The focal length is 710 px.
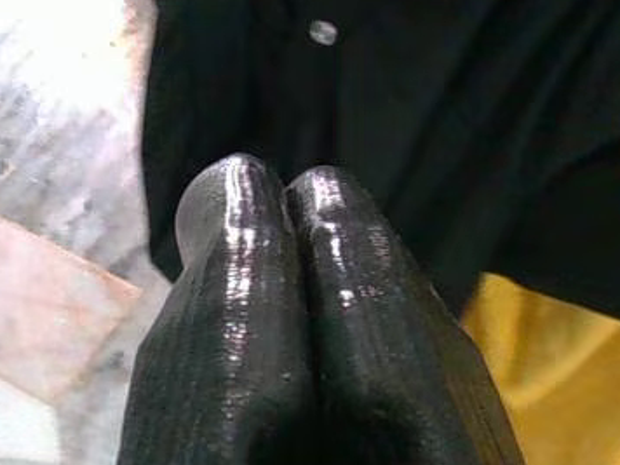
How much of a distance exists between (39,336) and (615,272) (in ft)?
2.521

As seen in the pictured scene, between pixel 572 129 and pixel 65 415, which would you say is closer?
pixel 572 129

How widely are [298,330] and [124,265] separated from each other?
39.20 inches

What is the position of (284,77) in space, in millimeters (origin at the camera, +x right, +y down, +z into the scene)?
(-16, -98, 444)

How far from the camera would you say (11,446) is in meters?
0.835

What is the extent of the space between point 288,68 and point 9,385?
64.8 cm

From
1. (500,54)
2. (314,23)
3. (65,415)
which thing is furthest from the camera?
(65,415)

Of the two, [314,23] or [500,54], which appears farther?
[314,23]

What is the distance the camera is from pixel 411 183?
1.300 feet

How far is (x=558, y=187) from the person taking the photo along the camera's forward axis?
360 mm

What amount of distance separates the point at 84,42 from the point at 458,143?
114.8 centimetres

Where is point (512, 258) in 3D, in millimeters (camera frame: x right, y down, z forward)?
(109, 13, 404)

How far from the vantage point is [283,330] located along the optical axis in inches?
2.48

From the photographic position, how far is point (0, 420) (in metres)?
0.851

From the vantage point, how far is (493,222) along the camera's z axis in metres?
0.390

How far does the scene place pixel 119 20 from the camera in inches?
55.02

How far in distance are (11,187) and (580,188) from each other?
0.942 m

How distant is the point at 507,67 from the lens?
1.092 ft

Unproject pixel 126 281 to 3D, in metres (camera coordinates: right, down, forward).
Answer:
(-0.266, 0.071, 1.005)

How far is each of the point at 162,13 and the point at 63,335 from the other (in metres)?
0.589

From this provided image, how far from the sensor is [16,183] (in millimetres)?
1083

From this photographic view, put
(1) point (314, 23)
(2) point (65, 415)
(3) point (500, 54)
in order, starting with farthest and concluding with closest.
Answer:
(2) point (65, 415) → (1) point (314, 23) → (3) point (500, 54)
